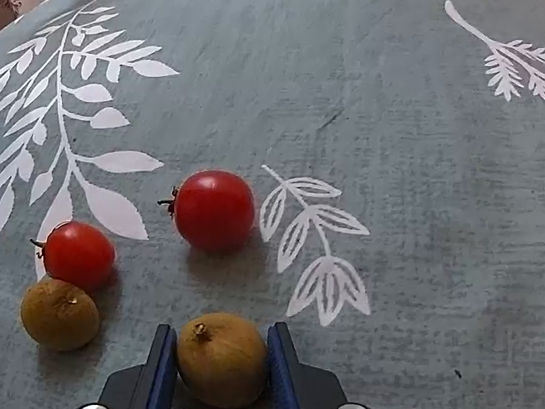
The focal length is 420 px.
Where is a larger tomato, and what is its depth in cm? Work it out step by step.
Location: (215, 210)
Opposite edges: (187, 177), (243, 245)
Apparent span = √((243 − 187)² + (245 − 177)²) = 88 px
True span ≈ 3.1 cm
Distance = focal length × true span / apparent span = 420 × 3.1 / 88 = 14.8 cm
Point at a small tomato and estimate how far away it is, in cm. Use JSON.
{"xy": [80, 254], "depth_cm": 14.5}
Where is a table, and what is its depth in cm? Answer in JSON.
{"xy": [427, 123], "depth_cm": 16.7}
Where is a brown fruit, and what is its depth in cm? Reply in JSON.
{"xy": [222, 358], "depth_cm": 10.5}
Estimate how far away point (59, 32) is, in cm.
34.5
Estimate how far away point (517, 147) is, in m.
0.146
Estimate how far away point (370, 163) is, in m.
0.163
